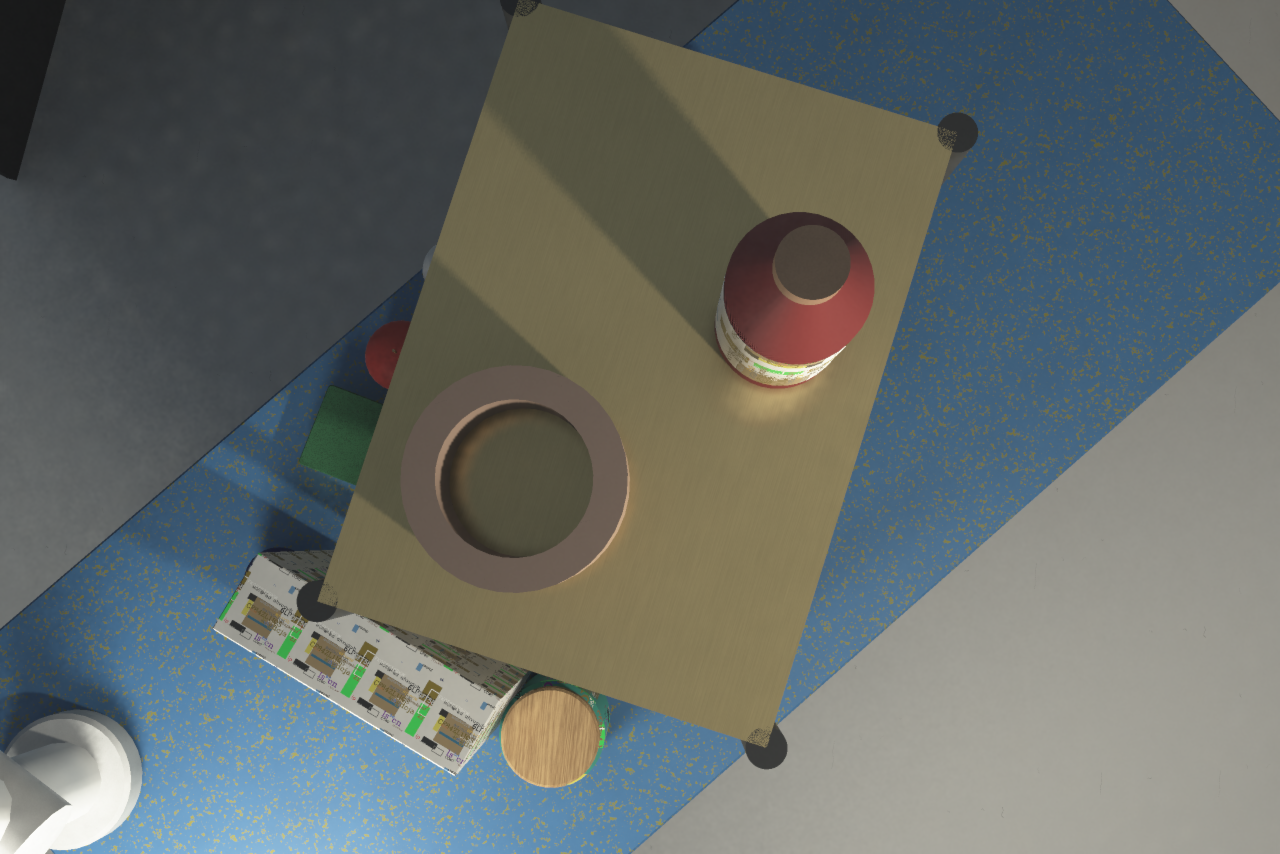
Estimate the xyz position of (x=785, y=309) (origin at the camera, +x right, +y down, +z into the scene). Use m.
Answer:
(0.060, -0.048, 0.598)

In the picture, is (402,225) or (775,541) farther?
(402,225)

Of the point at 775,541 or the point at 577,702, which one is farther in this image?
the point at 577,702

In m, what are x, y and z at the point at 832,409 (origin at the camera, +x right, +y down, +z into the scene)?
(0.099, -0.009, 0.743)

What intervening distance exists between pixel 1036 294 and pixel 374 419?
1.931 feet

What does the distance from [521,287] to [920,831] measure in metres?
1.483

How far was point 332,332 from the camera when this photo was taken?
2078 mm

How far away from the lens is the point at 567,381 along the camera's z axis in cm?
69.8

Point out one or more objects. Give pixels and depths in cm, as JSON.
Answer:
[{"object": "box", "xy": [371, 663], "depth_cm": 97.7}]

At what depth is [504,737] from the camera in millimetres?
1111

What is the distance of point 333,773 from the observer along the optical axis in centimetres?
125.4

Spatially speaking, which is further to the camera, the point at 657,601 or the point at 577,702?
the point at 577,702

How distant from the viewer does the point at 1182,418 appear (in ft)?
6.734

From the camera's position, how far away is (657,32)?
6.908 ft

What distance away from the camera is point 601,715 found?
113.4 centimetres

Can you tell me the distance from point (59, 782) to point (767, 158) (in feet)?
2.547

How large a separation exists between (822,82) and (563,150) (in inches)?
23.58

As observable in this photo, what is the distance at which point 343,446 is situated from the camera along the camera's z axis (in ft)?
4.097
